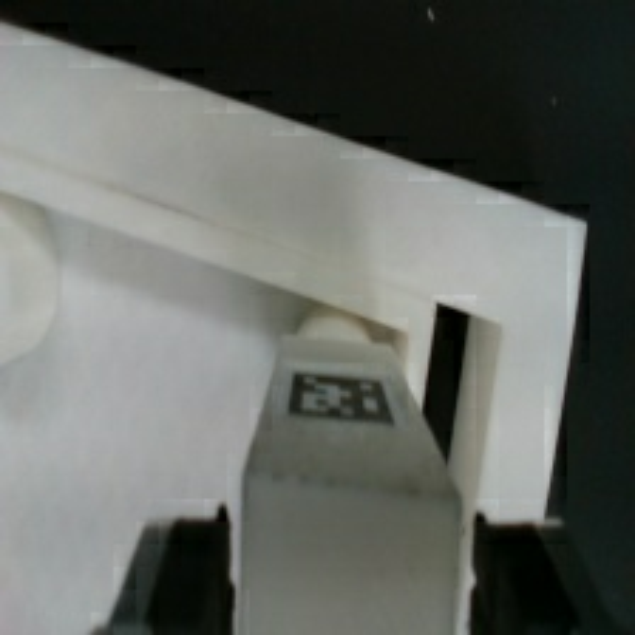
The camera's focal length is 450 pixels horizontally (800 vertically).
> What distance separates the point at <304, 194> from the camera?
The camera is 128 millimetres from the point at <304, 194>.
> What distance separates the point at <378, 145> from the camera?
The camera is 153 millimetres from the point at <378, 145>.
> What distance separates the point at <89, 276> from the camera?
The camera is 158 millimetres from the point at <89, 276>.
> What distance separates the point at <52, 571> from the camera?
The camera is 168 millimetres from the point at <52, 571>.
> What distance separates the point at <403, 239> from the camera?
The camera is 128 millimetres from the point at <403, 239>.
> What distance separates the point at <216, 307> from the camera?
The camera is 158 millimetres from the point at <216, 307>.
